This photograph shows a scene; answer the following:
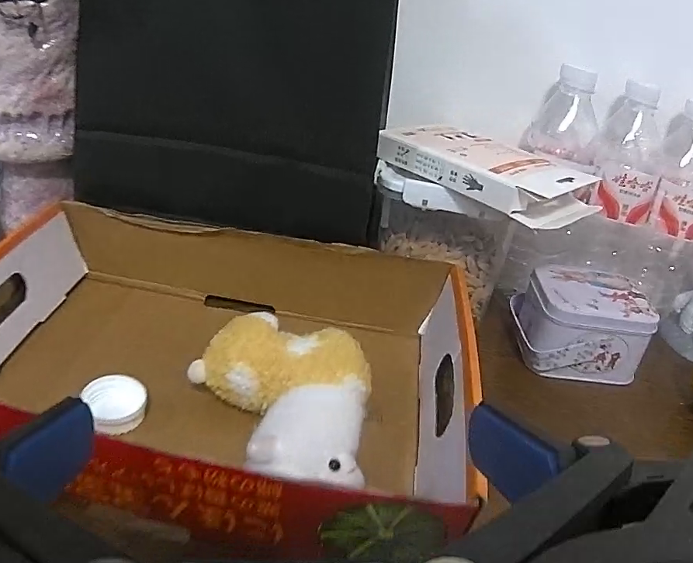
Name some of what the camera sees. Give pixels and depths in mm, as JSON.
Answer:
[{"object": "small lilac tin", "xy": [583, 333], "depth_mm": 416}]

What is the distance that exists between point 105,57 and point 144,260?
17.0cm

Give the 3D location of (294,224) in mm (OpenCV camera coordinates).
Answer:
(-39, -43, 437)

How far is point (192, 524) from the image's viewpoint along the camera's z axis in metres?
0.263

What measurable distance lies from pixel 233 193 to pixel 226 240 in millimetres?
36

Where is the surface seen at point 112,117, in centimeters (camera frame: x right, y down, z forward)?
(-18.6, -13.2, 42.3)

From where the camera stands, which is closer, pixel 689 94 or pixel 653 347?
pixel 689 94

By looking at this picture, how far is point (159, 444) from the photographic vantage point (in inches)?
12.66

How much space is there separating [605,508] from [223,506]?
8.23 inches

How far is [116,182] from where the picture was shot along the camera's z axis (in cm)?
44.6

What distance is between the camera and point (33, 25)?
37.8 centimetres

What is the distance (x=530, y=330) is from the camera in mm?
443

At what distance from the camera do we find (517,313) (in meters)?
0.484

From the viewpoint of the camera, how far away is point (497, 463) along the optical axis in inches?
4.59

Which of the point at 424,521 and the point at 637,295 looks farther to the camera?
the point at 637,295

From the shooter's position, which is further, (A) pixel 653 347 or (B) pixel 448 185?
(A) pixel 653 347

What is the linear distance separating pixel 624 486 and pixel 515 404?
0.337 metres

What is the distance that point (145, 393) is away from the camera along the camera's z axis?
0.334 metres
